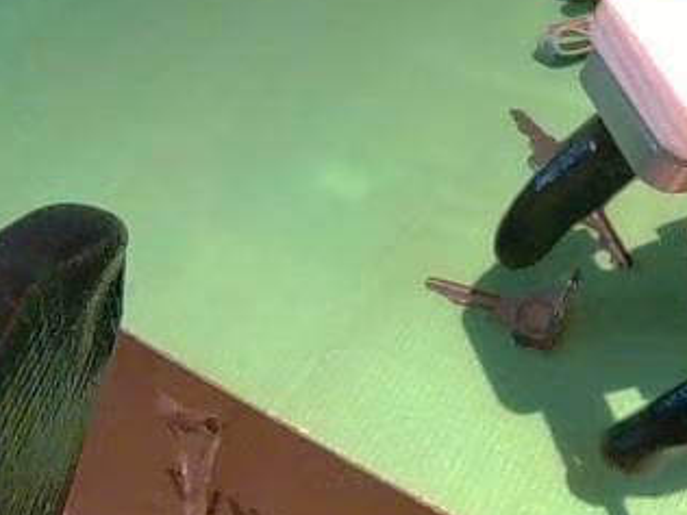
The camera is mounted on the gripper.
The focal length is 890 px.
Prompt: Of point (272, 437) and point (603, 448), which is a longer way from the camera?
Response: point (272, 437)

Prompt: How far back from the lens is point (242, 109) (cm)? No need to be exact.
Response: 40

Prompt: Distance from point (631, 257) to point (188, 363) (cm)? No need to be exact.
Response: 17

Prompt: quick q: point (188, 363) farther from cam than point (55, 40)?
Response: No

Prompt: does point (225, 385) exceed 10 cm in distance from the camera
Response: Yes

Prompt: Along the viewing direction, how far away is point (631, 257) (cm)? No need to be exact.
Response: 33

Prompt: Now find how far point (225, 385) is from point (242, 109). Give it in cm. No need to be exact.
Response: 15

